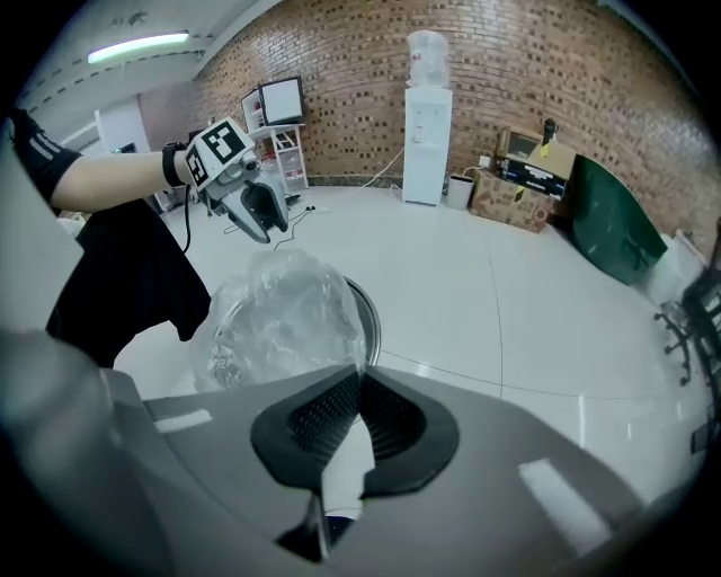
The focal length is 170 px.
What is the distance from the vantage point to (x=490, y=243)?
0.834 metres

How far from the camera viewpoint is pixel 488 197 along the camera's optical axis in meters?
0.979

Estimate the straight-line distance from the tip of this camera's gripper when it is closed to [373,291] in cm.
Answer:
54.2

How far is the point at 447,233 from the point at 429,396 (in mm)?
1036

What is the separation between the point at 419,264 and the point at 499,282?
0.373m

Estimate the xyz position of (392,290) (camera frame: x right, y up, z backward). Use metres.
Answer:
(0.120, -0.033, -0.644)

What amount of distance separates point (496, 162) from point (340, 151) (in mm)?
1503

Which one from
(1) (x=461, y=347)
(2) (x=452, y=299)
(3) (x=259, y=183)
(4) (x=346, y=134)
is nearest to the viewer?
(3) (x=259, y=183)

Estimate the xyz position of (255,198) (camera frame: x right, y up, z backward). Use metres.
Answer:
(-0.192, 0.150, -0.260)

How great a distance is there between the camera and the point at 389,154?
4.638ft

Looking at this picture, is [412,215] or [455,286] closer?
[455,286]

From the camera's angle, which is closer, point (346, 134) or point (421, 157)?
point (421, 157)

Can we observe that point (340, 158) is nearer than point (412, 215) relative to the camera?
No

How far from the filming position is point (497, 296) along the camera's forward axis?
57.4 centimetres

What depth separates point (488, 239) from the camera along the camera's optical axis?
866 millimetres

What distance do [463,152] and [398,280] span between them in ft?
4.612

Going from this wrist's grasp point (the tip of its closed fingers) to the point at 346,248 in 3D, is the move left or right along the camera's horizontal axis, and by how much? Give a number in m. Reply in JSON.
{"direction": "left", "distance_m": 0.070}

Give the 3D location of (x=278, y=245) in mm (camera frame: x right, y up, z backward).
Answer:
(-498, 221, -955)

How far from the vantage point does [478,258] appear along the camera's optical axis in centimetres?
74.8

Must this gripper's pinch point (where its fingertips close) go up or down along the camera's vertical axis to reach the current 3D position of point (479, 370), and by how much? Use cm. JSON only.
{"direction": "down", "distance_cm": 20.4}

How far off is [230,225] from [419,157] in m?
1.711

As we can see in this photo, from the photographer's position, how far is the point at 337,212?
4.006 ft

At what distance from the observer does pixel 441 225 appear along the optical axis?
0.988 meters

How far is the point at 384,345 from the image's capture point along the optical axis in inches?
19.26

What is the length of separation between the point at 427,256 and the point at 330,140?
5.523 ft

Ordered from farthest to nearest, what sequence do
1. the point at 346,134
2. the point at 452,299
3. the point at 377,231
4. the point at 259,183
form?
1. the point at 346,134
2. the point at 377,231
3. the point at 452,299
4. the point at 259,183

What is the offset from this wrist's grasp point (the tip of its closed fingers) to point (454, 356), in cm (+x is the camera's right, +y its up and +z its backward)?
(28.3, -16.9, -33.4)
